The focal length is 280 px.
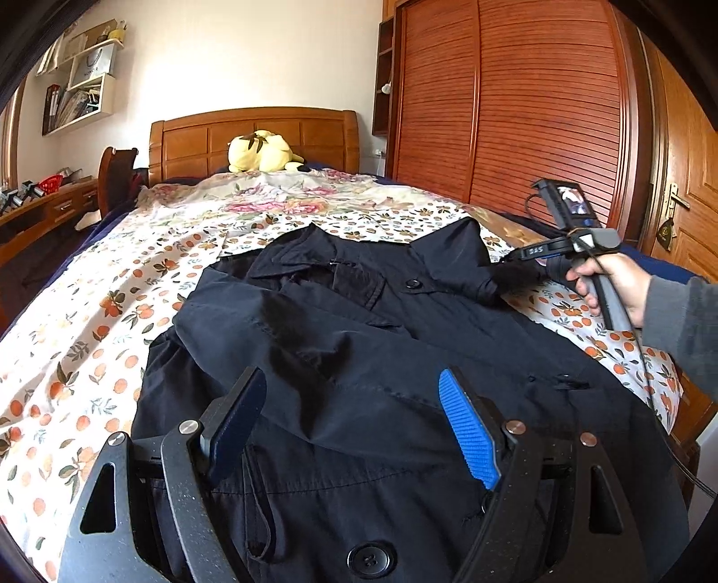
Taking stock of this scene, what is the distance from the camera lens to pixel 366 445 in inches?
6.45

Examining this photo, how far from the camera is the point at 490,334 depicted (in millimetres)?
295

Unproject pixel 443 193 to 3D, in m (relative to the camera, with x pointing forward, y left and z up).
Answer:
(1.250, -0.457, 0.536)

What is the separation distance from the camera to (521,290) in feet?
1.36

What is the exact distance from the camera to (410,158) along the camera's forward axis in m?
1.40

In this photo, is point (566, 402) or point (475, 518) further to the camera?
point (566, 402)

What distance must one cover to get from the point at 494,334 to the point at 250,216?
0.70m

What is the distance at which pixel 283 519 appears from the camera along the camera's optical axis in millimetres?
116

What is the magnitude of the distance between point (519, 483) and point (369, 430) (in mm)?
137

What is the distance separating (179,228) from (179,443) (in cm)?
77.0

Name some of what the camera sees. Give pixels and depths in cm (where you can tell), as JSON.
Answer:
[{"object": "bed", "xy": [89, 314]}, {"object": "headboard", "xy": [206, 138], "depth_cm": 123.9}, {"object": "orange-print bedspread", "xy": [80, 341]}]

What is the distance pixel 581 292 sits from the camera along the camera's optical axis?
330 millimetres

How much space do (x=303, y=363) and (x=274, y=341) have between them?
3.1 centimetres

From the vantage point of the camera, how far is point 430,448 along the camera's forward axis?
16.0 centimetres

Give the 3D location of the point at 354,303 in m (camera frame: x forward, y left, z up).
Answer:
(0.344, -0.005, -0.002)

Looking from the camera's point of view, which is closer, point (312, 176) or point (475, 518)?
point (475, 518)

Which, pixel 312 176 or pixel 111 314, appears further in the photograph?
pixel 312 176

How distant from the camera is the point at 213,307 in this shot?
0.893 feet
